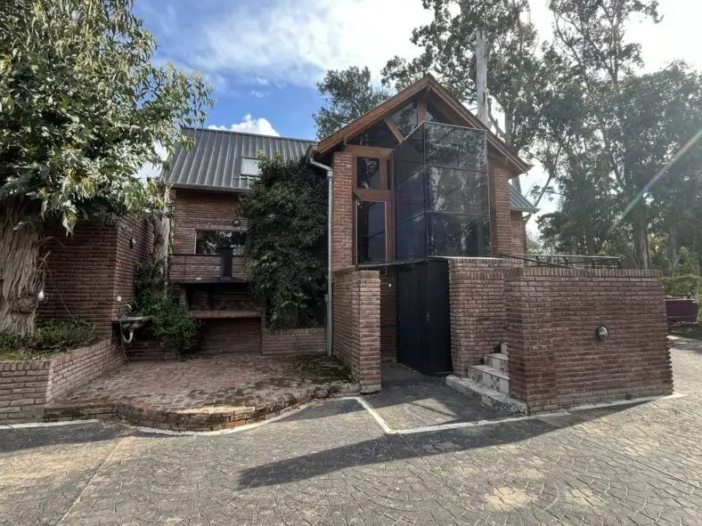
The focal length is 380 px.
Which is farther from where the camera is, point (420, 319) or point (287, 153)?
point (287, 153)

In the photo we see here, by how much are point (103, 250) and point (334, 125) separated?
16.7 m

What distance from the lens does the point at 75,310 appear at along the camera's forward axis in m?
7.11

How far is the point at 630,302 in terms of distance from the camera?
18.2 ft

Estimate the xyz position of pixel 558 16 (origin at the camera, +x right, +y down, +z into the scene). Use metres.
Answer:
(10.36, -12.34, 17.95)

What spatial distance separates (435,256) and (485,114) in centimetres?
821

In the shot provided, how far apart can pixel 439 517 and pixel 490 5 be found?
20.7 metres

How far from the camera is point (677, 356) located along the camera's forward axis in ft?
30.0

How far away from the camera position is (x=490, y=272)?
6984mm

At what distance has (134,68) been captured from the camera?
19.8 feet

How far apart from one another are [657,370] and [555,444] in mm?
2935

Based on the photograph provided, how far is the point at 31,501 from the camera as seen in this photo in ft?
10.3

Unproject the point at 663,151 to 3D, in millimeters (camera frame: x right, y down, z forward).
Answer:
(14686, -5259, 17068)

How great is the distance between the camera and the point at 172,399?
17.4 feet

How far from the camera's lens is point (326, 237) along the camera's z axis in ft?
29.7

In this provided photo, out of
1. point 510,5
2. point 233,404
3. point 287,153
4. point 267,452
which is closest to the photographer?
point 267,452

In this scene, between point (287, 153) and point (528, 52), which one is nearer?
point (287, 153)

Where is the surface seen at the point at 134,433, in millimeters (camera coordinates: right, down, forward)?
(-2528, 1994, 4563)

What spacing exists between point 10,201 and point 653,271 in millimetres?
9918

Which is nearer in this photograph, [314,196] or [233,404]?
[233,404]

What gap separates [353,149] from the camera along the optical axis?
29.4 ft

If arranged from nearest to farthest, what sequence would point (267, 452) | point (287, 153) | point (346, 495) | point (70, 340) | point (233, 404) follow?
point (346, 495) < point (267, 452) < point (233, 404) < point (70, 340) < point (287, 153)

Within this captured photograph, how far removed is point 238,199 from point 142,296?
12.7 feet
